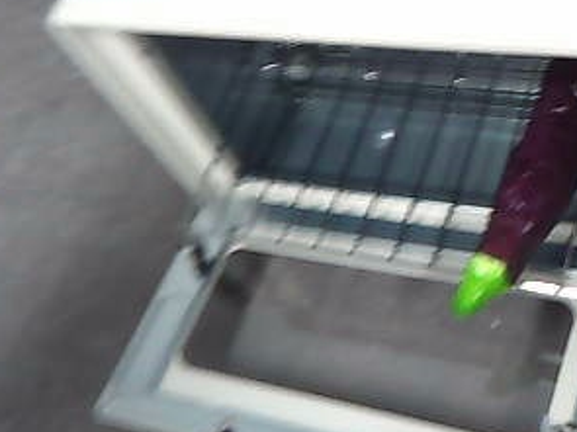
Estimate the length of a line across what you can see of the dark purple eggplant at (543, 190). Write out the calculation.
Actual size ≈ 3.5 cm
Edges: (502, 173), (569, 202)
Size in the image = √((569 - 502)² + (202 - 173)²) = 73 px
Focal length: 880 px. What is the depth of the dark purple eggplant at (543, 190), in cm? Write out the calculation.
Depth = focal length · actual size / size in the image = 880 · 3.5 / 73 = 42.2 cm
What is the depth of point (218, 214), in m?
0.566
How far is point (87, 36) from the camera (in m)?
0.451
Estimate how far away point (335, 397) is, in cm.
52.7
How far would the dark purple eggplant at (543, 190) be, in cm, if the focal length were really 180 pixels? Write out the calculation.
Depth = focal length · actual size / size in the image = 180 · 3.5 / 73 = 8.6 cm
